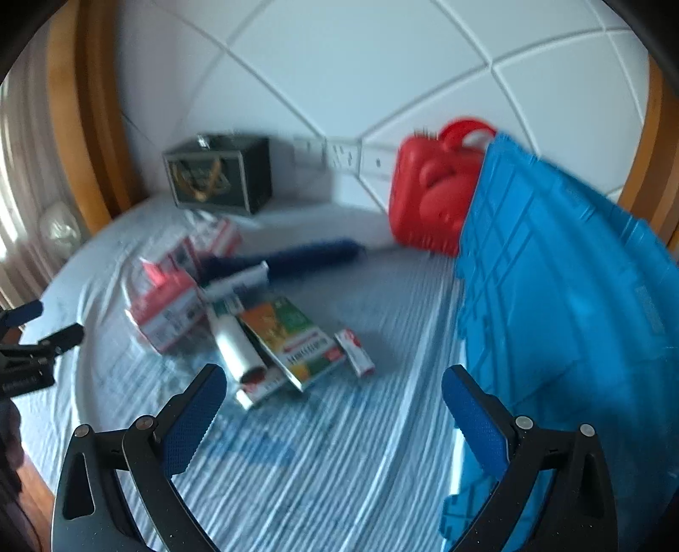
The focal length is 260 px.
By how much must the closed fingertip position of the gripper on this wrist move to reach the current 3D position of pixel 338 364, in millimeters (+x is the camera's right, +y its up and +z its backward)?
(-1, -79, -233)

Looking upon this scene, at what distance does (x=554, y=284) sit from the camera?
0.496 feet

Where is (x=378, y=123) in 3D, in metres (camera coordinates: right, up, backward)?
(0.089, 0.355, -0.497)

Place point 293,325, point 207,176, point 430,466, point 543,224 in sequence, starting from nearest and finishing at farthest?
point 543,224 → point 430,466 → point 293,325 → point 207,176

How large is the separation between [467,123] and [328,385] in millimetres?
534

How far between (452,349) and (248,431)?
1.073 feet

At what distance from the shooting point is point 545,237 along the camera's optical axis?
172 mm

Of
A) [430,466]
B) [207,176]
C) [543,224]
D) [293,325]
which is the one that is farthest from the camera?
[207,176]

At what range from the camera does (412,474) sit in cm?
25.2

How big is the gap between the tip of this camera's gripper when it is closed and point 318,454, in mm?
225

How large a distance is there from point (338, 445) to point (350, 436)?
0.020 meters

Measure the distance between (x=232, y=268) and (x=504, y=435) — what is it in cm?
44.8

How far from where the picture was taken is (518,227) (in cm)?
22.7

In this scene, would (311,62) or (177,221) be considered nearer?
(311,62)

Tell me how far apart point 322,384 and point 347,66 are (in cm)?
60.4

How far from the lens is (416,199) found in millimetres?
476

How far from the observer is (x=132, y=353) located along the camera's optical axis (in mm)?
332

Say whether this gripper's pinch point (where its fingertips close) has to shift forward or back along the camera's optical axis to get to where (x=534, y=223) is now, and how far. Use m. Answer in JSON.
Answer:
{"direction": "forward", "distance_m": 0.062}

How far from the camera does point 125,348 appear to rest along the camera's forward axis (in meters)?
0.334

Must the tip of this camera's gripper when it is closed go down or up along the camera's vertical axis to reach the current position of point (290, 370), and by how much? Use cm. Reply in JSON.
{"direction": "down", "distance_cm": 7.6}

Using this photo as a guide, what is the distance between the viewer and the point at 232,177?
1.767 ft

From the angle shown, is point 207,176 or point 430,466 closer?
point 430,466

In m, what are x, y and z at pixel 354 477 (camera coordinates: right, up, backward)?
(0.020, -0.233, -0.250)

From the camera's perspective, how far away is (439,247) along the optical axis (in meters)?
0.537

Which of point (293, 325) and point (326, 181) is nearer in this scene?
point (293, 325)

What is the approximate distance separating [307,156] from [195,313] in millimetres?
445

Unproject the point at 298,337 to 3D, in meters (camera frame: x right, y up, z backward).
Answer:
(-0.057, -0.076, -0.359)
